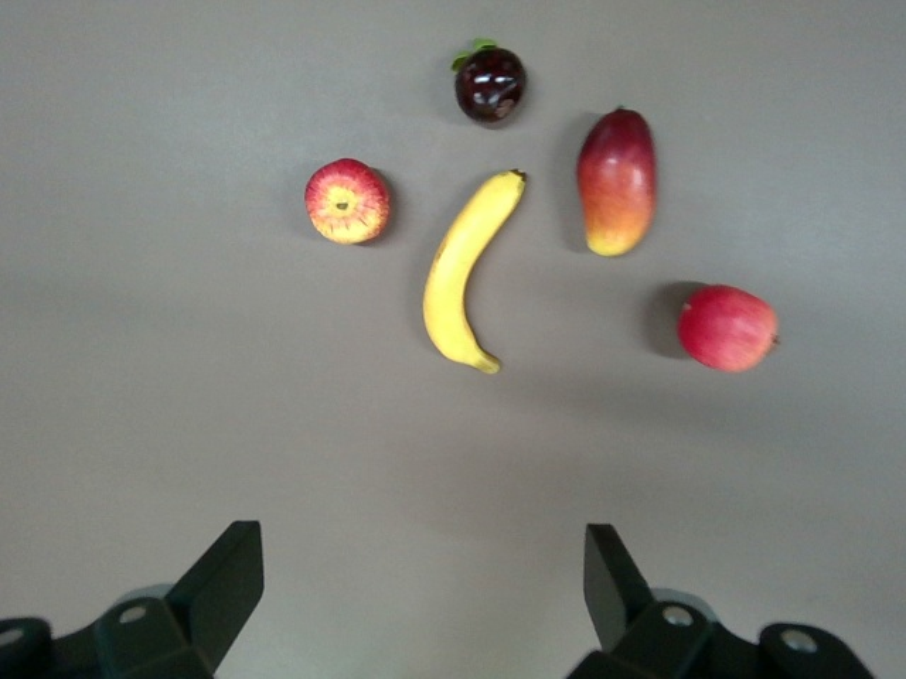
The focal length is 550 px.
For a straight-on approach to the apple at pixel (347,197), shift the end effector 8.3cm left and 16.1cm up.
The axial distance from the jaws to the apple at pixel (347,197) is 31.3cm.
Lining my fingers up with the banana at pixel (476,225) takes a sideways move of 2.6cm right.
The gripper-frame vertical offset from the gripper line to the banana at pixel (476,225) comes out to 13.9cm up.
For the fingertips to be even with the banana at pixel (476,225), the arm must advance 33.4cm.
